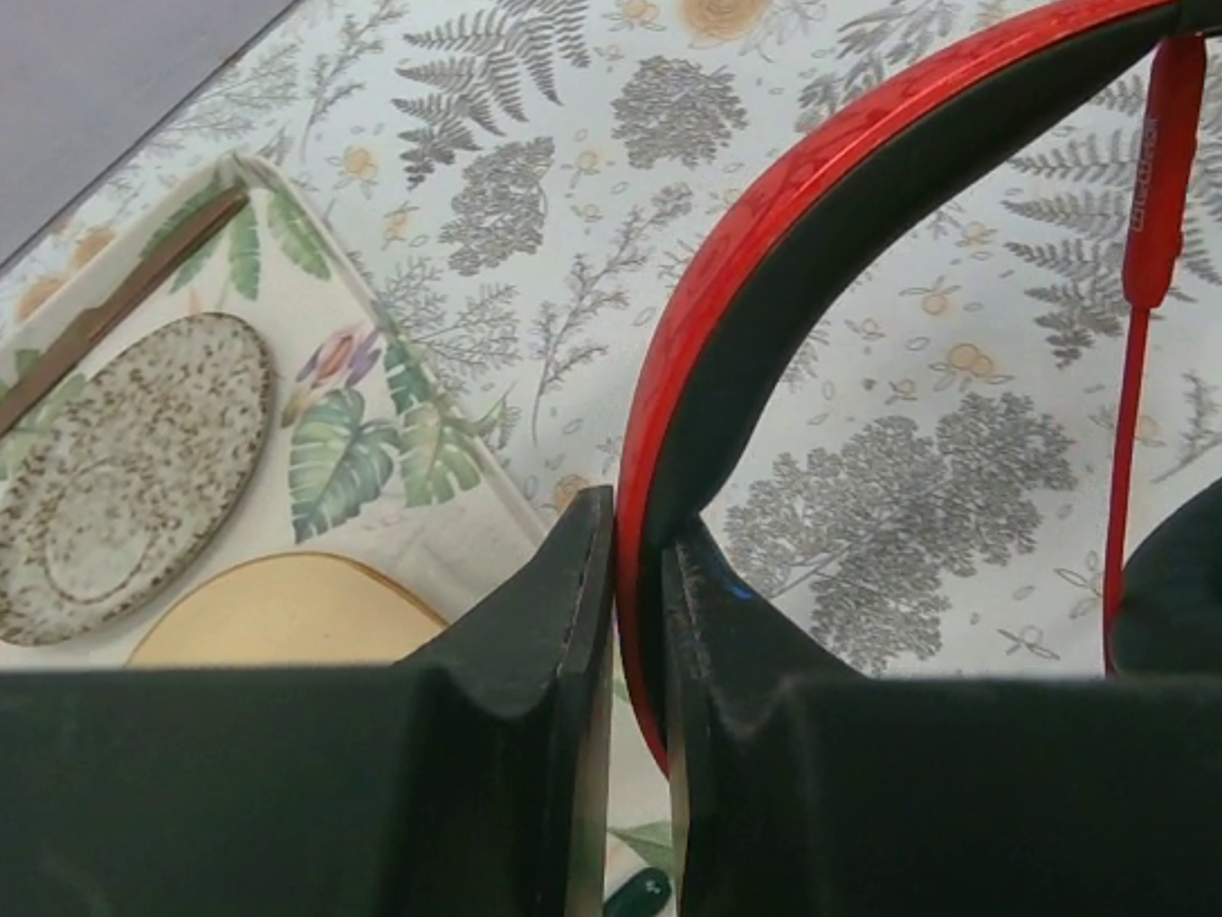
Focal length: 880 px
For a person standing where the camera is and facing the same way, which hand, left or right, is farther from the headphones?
left
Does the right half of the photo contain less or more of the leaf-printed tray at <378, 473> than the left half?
less
